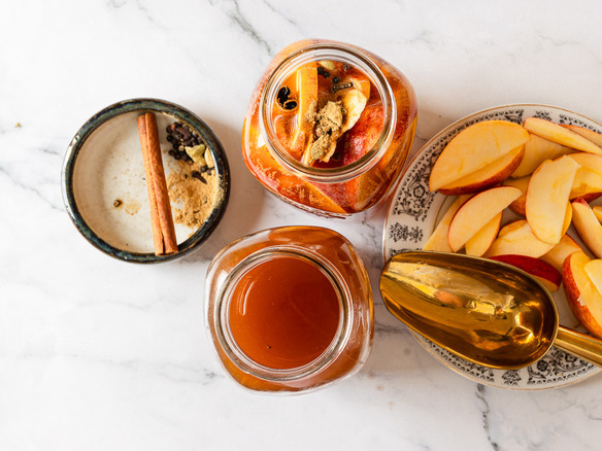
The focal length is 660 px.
Operator: How much jaw opening does the apple slice at pixel x=475, y=150 require?
Robot: It's about 1 inch across.
Operator: Longest visible extent of the cinnamon stick at pixel x=157, y=187?
Robot: Somewhere around 3 inches.
Operator: teleop here, will the dark ceramic dish fit between the pads at 2 inches open? (Y/N)
Robot: N
